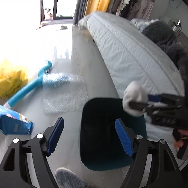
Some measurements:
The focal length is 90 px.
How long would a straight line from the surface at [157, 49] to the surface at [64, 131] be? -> 63.2 cm.
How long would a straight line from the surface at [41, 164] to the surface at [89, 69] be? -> 74.2 cm.
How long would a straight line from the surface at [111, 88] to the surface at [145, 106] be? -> 54.2 cm.
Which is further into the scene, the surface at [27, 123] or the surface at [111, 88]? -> The surface at [111, 88].
